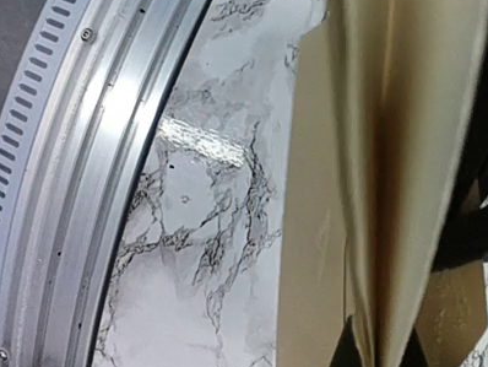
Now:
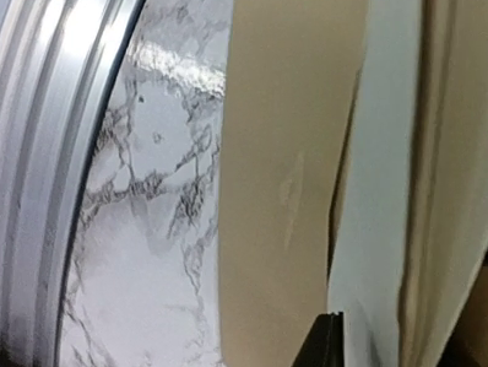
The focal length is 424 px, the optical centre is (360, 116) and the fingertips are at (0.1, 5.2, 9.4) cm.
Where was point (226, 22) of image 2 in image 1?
[243, 103]
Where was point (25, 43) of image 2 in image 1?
[69, 114]
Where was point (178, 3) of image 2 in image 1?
[202, 86]
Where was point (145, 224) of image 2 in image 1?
[173, 271]
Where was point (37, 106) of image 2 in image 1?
[79, 168]
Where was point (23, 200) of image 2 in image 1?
[64, 249]
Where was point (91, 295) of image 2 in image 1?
[122, 333]
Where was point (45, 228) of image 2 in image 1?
[83, 274]
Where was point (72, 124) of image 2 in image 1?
[111, 185]
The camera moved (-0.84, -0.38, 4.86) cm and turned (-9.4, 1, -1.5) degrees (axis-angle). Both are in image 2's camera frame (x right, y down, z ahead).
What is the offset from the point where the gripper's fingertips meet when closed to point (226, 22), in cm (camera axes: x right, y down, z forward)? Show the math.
Same point in image 1: (243, 103)
Lens distortion: small
With the camera's turn undone = (243, 103) rotated by (9.4, -1, 1.5) degrees = (234, 29)
Shift in x = 234 - 226 = 8 px, too small to triangulate
Depth by eye ~ 23.6 cm
Right of the camera ~ -7.9 cm
Down from the camera ~ -5.5 cm
From the fingertips = (right, down, depth) - fingertips = (-7.9, -5.5, 23.6) - (0.1, 5.2, 9.4) = (-8.0, -10.7, 14.2) cm
Would closing now pinch that exact spot? no
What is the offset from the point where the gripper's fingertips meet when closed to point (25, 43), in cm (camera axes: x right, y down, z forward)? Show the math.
Same point in image 1: (69, 114)
Lens distortion: too large to triangulate
Depth by eye ~ 20.3 cm
Right of the camera ~ -20.8 cm
Down from the camera ~ -4.5 cm
From the fingertips = (right, down, depth) - fingertips = (-20.8, -4.5, 20.3) - (0.1, 5.2, 9.4) = (-20.9, -9.7, 10.9) cm
Would closing now pinch that exact spot? no
